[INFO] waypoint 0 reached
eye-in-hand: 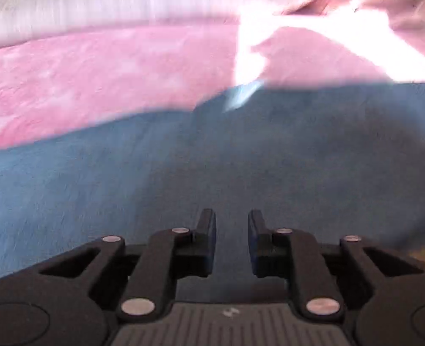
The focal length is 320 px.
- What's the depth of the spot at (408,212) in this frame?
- Around 198 mm
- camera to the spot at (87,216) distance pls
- Around 194 mm
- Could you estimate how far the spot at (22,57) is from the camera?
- Around 525 mm
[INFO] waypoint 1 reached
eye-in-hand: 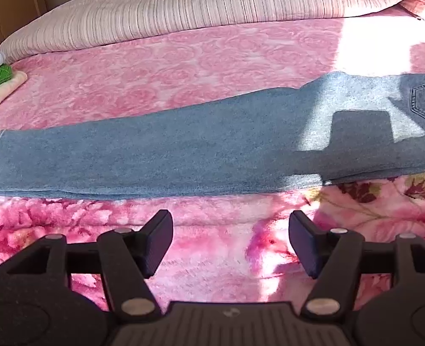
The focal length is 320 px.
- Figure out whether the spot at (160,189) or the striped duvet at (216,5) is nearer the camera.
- The spot at (160,189)
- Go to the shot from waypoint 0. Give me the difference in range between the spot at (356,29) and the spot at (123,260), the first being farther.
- Around 680 mm
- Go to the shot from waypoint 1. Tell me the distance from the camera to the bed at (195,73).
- Around 641 mm
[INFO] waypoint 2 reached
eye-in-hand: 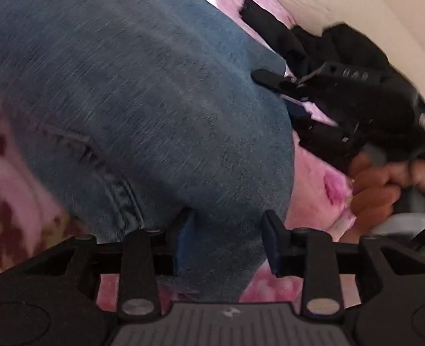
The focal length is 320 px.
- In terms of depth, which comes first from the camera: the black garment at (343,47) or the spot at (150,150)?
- The spot at (150,150)
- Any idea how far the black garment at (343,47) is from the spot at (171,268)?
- Around 560 mm
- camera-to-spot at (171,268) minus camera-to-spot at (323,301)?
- Around 33 mm
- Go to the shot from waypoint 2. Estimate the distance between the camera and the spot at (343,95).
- Around 193 mm
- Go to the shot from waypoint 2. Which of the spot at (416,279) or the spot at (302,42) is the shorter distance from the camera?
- The spot at (416,279)
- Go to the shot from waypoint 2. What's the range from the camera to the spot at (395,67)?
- Around 673 mm
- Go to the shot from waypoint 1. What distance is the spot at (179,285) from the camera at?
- Around 277 mm
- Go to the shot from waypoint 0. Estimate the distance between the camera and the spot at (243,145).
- Around 263 mm
